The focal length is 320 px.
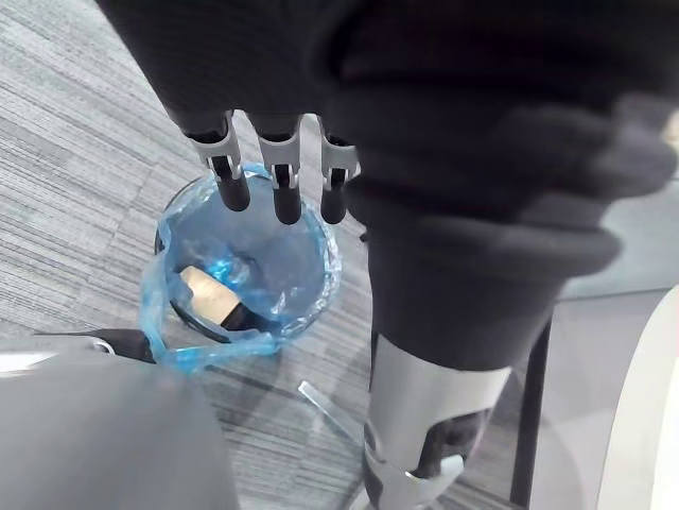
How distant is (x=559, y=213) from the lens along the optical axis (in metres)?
0.055

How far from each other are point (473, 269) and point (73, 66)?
740mm

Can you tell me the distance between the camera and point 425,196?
0.184 feet

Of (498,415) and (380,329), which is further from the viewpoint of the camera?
(498,415)

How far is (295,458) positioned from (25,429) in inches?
21.28

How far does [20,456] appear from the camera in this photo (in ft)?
0.392

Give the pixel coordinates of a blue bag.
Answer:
(170, 330)

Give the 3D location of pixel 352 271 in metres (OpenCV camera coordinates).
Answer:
(0.010, 0.014, 0.714)

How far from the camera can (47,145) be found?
494 mm

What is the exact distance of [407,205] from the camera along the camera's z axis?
0.187 ft

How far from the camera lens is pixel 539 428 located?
0.886 meters

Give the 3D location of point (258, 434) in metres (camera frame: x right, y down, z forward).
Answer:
(-0.158, 0.297, 0.569)

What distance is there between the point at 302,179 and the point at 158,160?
0.266 metres

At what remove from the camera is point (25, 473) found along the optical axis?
114 millimetres

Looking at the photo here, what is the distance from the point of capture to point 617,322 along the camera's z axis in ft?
2.761

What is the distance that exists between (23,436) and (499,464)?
3.093 ft

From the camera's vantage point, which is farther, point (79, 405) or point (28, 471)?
point (79, 405)

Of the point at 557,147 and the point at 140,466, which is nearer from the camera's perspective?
the point at 557,147
